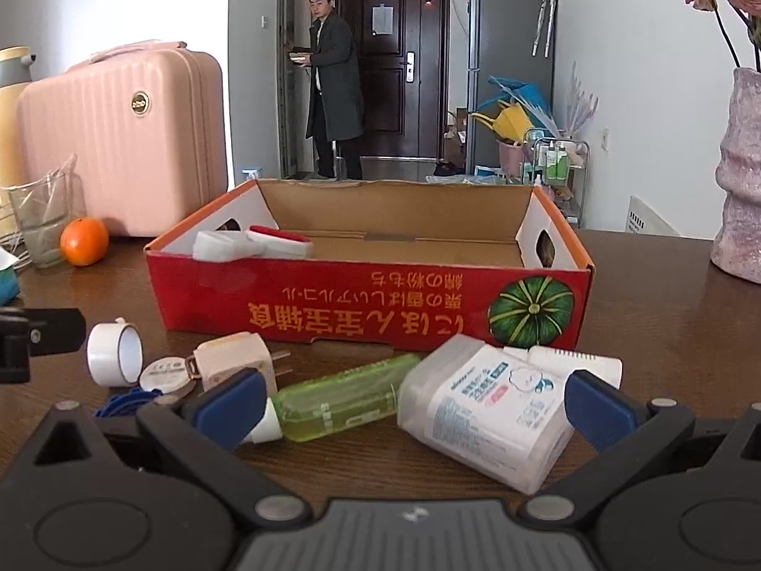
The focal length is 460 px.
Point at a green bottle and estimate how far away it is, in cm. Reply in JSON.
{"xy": [341, 402], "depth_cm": 23.8}
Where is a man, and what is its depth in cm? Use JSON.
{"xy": [332, 84], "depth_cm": 288.0}
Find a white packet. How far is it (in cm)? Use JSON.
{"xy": [490, 411], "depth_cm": 20.9}
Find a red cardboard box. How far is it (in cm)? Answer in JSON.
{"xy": [366, 306], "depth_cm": 31.1}
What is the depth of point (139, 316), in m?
0.356
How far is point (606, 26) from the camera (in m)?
1.621
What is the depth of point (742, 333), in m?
0.342
